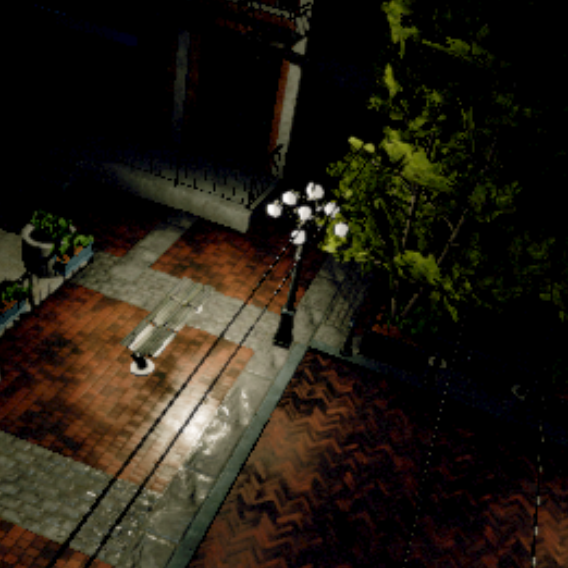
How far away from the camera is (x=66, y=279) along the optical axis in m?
15.0

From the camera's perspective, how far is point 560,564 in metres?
11.2

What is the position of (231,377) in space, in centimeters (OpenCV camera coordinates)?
(-89, 170, 1342)

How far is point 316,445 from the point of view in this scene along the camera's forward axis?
1256cm

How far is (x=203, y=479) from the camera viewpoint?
1151 cm

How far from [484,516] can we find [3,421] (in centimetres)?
812

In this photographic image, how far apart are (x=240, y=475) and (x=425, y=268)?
4826 millimetres

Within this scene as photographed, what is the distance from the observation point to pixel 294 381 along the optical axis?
1373 centimetres

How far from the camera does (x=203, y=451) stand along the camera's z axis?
1196 cm

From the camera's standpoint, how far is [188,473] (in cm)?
1157

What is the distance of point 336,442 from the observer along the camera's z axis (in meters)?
12.7

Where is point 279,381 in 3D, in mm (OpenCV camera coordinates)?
(10, 1803, 13452)

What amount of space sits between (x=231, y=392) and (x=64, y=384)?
9.50ft

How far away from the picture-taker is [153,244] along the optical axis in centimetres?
1639

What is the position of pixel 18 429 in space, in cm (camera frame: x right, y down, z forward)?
(-416, 228, 1186)
